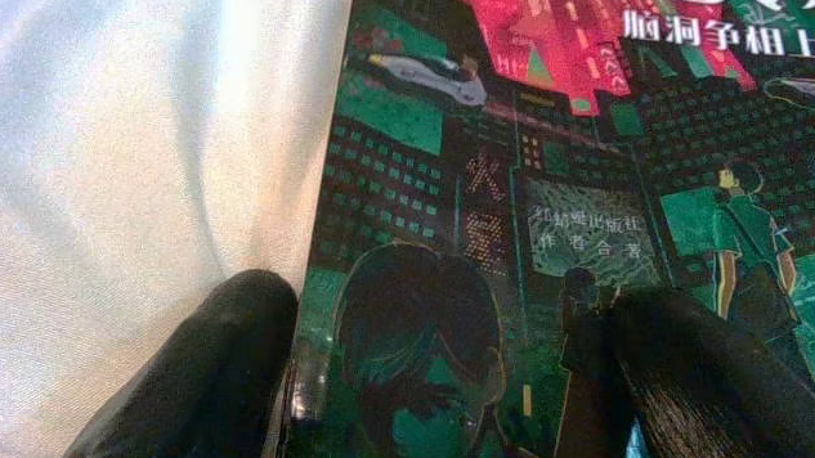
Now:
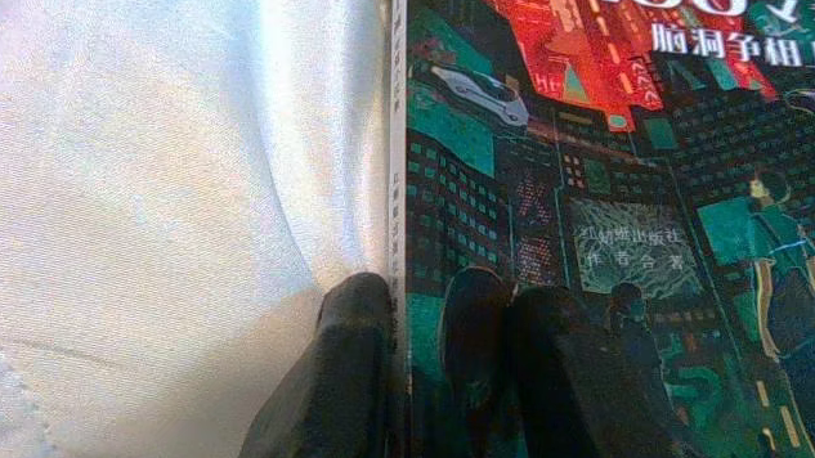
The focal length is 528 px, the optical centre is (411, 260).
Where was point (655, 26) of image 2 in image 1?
[628, 13]
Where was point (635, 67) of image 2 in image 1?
[603, 52]
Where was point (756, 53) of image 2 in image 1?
[735, 41]
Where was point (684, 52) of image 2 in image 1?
[656, 39]
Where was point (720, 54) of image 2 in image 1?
[695, 42]
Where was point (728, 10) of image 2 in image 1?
out of view
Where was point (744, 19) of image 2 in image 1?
[724, 7]
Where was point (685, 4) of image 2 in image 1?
out of view
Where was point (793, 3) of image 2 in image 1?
out of view
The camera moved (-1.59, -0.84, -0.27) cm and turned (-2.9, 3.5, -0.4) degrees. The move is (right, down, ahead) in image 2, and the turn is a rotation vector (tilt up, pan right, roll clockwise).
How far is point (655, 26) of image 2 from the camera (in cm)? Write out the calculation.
In image 1: (628, 13)
Lens distortion: small
Corrected for the turn = (628, 13) rotated by (2.9, -3.5, 0.4) degrees = (598, -13)
Shift in x = 598 - 655 = -57 px
Pixels from centre = 598 - 411 = 187 px
Depth = (focal length * move right - pixels from centre * move ahead) / shift = (528 * (-1.59) - 187 * (-0.27)) / (-57) = (-839.52 - (-50.49)) / (-57) = -789.03 / (-57) = 13.8 cm
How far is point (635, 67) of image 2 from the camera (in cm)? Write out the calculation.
In image 1: (603, 52)
Lens distortion: small
Corrected for the turn = (603, 52) rotated by (2.9, -3.5, 0.4) degrees = (572, 26)
Shift in x = 572 - 635 = -63 px
Pixels from centre = 572 - 411 = 161 px
Depth = (focal length * move right - pixels from centre * move ahead) / shift = (528 * (-1.59) - 161 * (-0.27)) / (-63) = (-839.52 - (-43.47)) / (-63) = -796.05 / (-63) = 12.6 cm
